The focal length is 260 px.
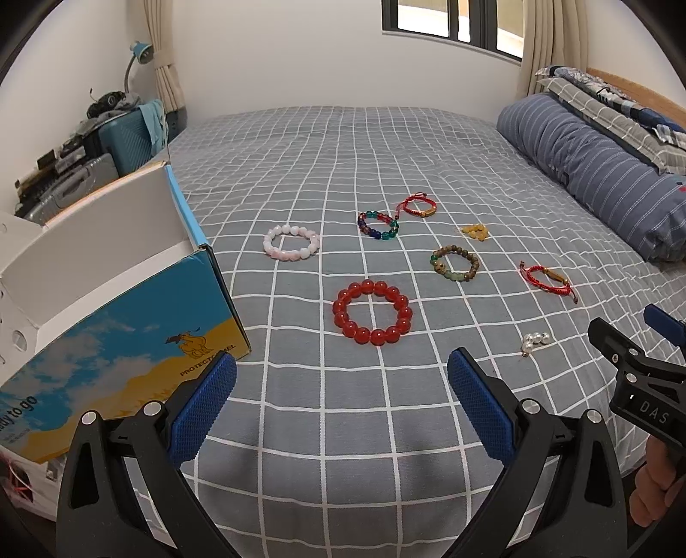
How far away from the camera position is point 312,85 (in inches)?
36.30

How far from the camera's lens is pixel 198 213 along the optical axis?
403 mm

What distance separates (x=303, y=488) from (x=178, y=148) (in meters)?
1.140

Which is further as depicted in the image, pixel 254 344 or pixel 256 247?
pixel 256 247

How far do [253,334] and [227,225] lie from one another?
0.206m

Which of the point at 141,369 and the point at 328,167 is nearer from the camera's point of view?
the point at 141,369

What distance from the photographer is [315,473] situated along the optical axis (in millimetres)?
141

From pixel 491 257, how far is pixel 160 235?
0.444 m

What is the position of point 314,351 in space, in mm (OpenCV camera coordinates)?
(-21, 58, 215)

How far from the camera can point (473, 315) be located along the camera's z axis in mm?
235

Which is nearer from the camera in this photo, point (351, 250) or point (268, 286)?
point (268, 286)

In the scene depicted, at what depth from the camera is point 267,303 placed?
249 millimetres

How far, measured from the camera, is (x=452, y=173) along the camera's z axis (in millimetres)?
549

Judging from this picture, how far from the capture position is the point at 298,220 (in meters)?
0.363

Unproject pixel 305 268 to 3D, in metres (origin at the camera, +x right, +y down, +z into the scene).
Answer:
(-0.039, -0.015, 0.287)

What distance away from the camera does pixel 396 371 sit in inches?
7.88

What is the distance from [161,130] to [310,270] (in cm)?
112.1
